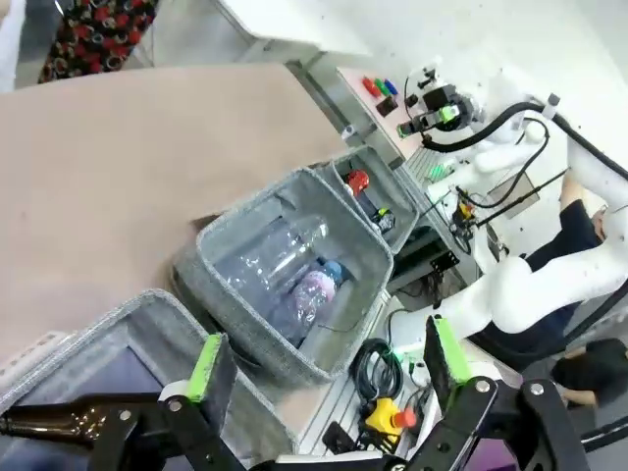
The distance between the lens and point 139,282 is 36.8 cm.
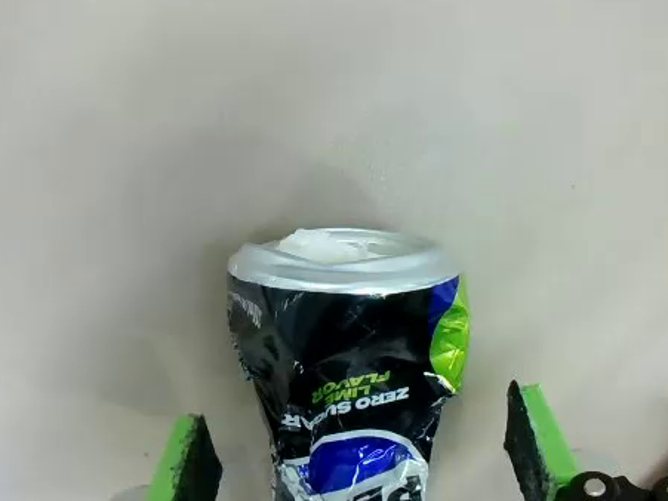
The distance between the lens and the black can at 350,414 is 11.9 cm.
